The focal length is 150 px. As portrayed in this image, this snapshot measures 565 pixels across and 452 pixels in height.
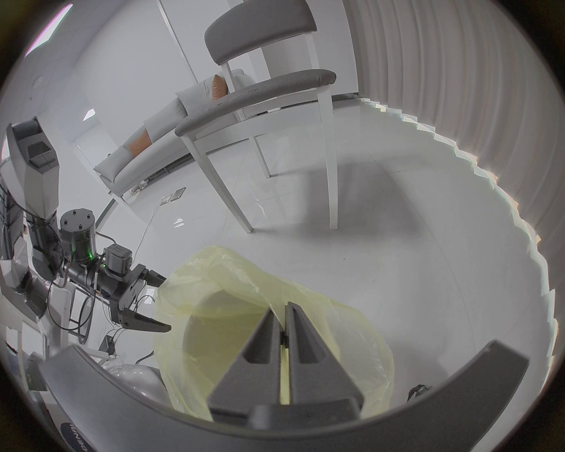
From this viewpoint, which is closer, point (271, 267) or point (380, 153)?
point (271, 267)

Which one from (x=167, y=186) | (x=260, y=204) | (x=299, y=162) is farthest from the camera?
(x=167, y=186)

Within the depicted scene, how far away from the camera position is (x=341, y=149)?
2.685 feet

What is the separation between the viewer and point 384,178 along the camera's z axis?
1.939ft

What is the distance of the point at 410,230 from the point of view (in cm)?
41.7

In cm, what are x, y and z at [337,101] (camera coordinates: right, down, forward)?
(76.6, -173.2, 167.0)

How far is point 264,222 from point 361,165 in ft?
1.835

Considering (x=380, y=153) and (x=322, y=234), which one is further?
(x=380, y=153)

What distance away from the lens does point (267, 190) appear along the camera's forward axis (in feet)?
2.471

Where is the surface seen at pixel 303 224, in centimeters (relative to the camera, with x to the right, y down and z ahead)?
(7.8, -0.5, 56.2)

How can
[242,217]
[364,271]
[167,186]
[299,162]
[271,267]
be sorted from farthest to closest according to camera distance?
[167,186] → [299,162] → [242,217] → [271,267] → [364,271]

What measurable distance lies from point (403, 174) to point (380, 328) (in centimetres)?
65.4

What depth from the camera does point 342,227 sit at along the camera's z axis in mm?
505

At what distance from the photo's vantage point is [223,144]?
0.326 m

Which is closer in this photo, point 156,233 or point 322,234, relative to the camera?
point 322,234

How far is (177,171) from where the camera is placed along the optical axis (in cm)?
151.5

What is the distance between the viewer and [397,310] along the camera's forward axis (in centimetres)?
30.5

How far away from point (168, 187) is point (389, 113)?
2340mm

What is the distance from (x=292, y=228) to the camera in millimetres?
568

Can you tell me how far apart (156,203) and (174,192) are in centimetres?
24.3

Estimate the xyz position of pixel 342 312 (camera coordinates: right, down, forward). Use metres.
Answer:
(0.154, 0.217, 0.340)

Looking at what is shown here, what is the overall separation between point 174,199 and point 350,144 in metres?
1.337

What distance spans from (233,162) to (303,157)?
0.579 m
